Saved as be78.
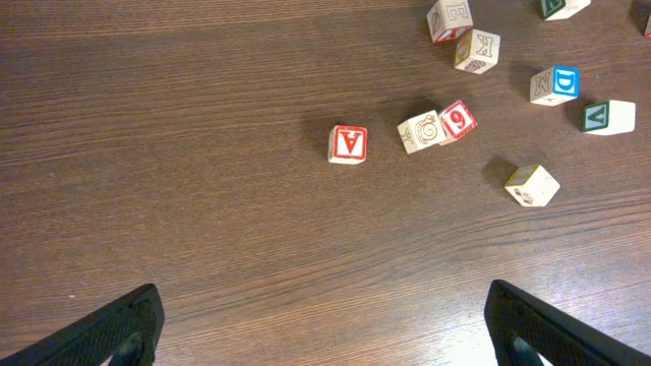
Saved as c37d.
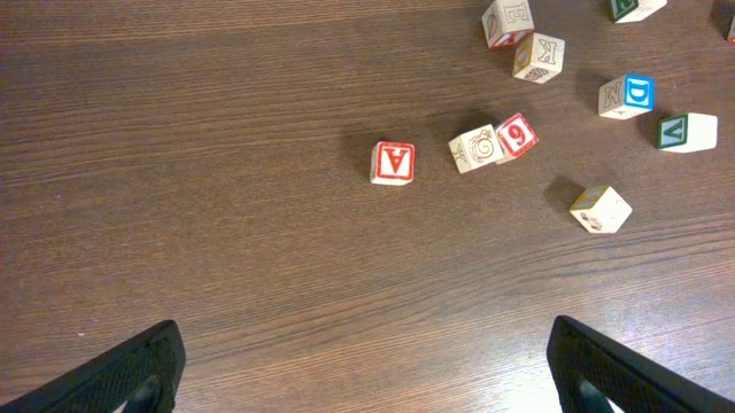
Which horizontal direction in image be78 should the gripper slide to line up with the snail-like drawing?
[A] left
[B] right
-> [B] right
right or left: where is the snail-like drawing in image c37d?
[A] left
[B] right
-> [B] right
